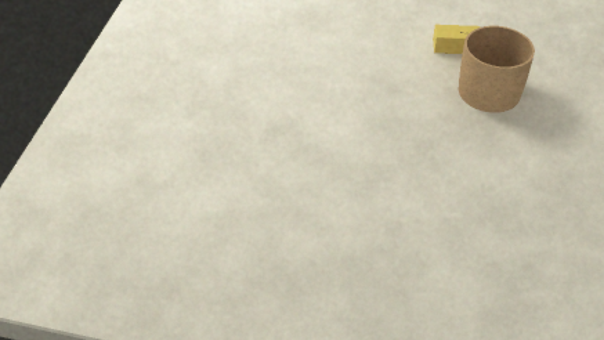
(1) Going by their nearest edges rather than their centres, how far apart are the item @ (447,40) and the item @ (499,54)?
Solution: 2.9 centimeters
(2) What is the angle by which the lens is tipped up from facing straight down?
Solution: 44°
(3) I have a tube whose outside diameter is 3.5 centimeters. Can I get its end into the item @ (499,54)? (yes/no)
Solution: Yes
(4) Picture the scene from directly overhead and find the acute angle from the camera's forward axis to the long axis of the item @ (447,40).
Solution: 88°
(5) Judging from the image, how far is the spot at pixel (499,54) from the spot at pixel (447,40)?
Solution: 6.3 centimeters
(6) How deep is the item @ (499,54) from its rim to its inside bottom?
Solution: 5.7 centimeters
